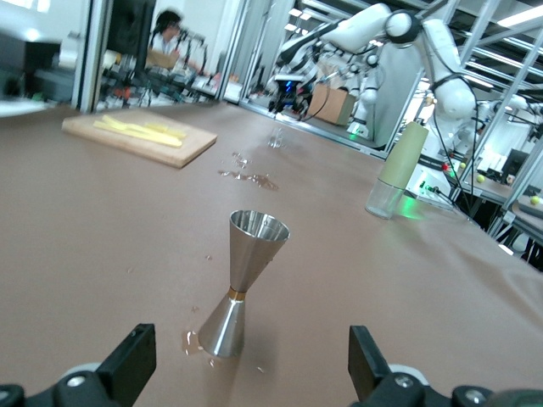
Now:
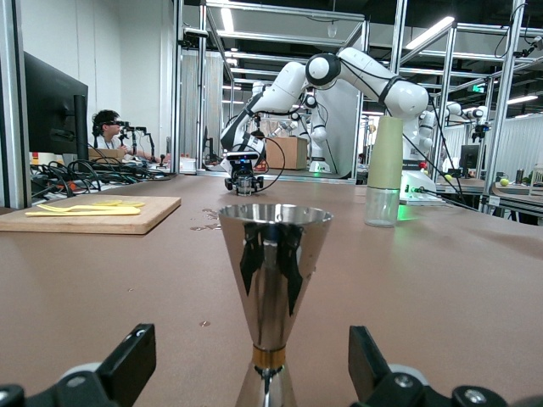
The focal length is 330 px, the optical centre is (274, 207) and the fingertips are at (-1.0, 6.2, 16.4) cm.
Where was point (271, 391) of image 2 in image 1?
[233, 311]
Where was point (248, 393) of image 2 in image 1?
[220, 308]
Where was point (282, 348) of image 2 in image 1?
[244, 292]
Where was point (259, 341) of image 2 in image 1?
[232, 285]
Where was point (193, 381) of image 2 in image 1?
[193, 291]
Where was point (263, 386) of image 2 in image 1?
[229, 307]
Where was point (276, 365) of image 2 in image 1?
[238, 299]
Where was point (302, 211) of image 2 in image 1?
[275, 227]
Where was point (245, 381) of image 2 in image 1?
[221, 301]
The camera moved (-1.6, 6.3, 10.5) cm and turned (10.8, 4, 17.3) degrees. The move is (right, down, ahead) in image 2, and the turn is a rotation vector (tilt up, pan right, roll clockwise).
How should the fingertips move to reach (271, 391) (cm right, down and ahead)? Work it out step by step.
Same point in image 1: (233, 311)
Lens distortion: small
With the camera's turn undone = (233, 311) rotated by (-10.8, -4, -17.3) degrees = (251, 397)
Disparity in x = 251 - 271 = -20 px
Pixels from centre = 251 - 274 = -23 px
Depth = (focal length × move right - pixels from centre × move ahead) / disparity = (330 × (-1.6) - (-23) × 10.5) / (-20) = (-528 - (-241.5)) / (-20) = -286.5 / (-20) = 14.3 cm
Right of the camera = (x - centre x) × depth / focal length = (271 - 274) × 14.3 / 330 = -0.1 cm
Down from the camera = (y - centre y) × depth / focal length = (391 - 207) × 14.3 / 330 = 8.0 cm
From the fingertips = (right, down, depth) - fingertips = (-0.1, 8.0, 14.3) - (-1.0, 6.2, 16.4) = (0.9, 1.8, -2.1) cm
If I closed now, would that point be between the fingertips? maybe
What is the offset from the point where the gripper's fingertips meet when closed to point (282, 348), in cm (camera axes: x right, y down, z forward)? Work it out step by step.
Same point in image 1: (244, 292)
Lens distortion: small
With the camera's turn undone = (244, 292) rotated by (-10.8, -4, -17.3) degrees = (257, 372)
Disparity in x = 257 - 282 = -25 px
Pixels from centre = 257 - 274 = -17 px
Depth = (focal length × move right - pixels from centre × move ahead) / disparity = (330 × (-1.6) - (-17) × 10.5) / (-25) = (-528 - (-178.5)) / (-25) = -349.5 / (-25) = 14.0 cm
Right of the camera = (x - centre x) × depth / focal length = (282 - 274) × 14.0 / 330 = 0.3 cm
Down from the camera = (y - centre y) × depth / focal length = (348 - 207) × 14.0 / 330 = 6.0 cm
From the fingertips = (right, down, depth) - fingertips = (0.3, 6.0, 14.0) - (-1.0, 6.2, 16.4) = (1.3, -0.2, -2.4) cm
If I closed now, would that point be between the fingertips? yes
